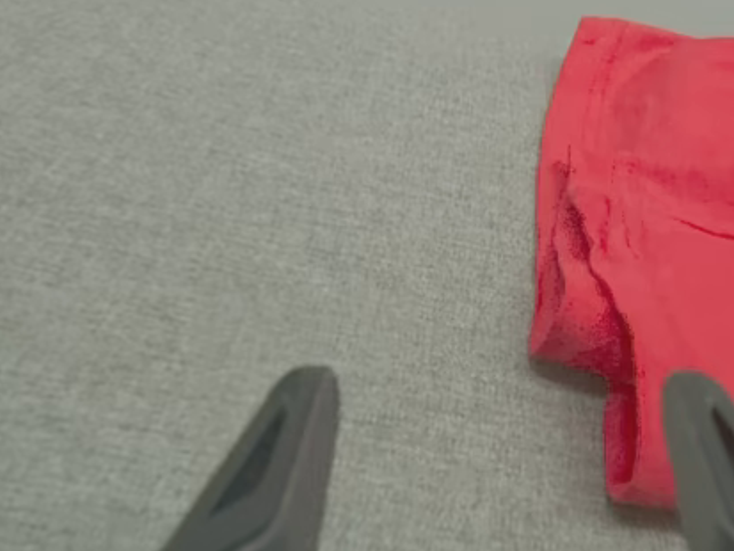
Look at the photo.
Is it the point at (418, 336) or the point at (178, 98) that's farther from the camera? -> The point at (178, 98).
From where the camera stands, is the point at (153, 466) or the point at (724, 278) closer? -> The point at (153, 466).
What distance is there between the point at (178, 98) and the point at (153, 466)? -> About 125 millimeters.
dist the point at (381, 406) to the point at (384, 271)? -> About 41 millimeters.
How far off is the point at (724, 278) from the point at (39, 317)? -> About 149 millimeters.
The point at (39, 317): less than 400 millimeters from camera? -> Yes.
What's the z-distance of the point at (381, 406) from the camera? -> About 167 millimeters.
